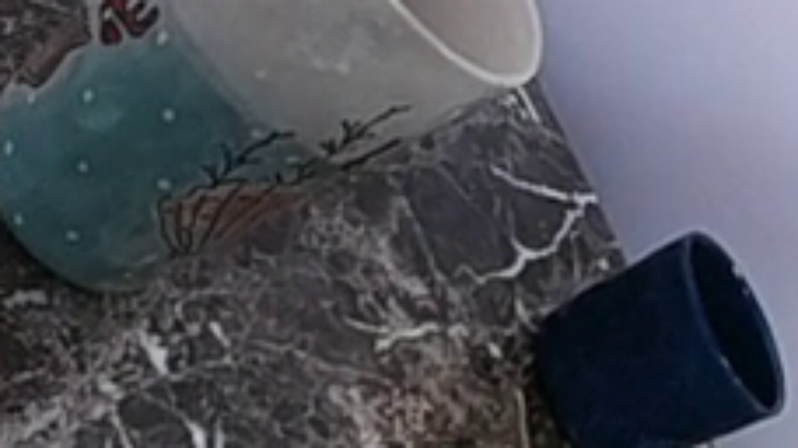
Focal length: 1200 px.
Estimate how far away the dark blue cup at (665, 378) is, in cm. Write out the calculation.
Real size ≈ 8.2 cm
Edges: (615, 278), (698, 444)
Apparent size = √((698 − 615)² + (444 − 278)²) = 186 px
Depth = focal length × real size / apparent size = 1200 × 8.2 / 186 = 52.9 cm
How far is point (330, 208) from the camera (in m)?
0.456
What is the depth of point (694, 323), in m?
0.497
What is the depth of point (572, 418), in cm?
53.5
